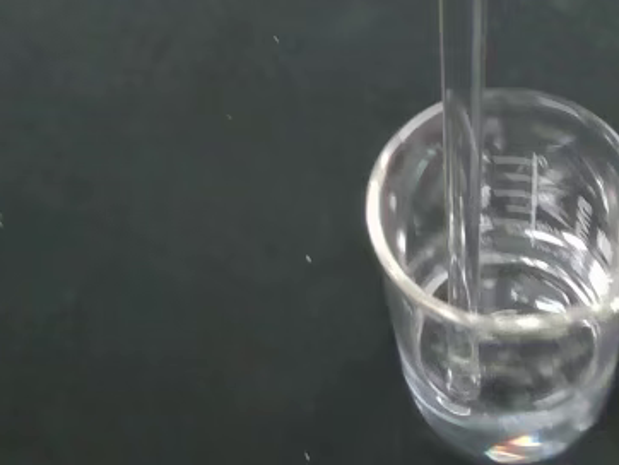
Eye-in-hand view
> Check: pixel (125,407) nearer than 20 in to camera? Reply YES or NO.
YES.
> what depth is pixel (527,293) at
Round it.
13 in.
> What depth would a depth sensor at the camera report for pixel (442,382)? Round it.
11 in.
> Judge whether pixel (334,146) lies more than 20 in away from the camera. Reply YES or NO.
NO.
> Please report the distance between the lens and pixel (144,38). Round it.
17 in.
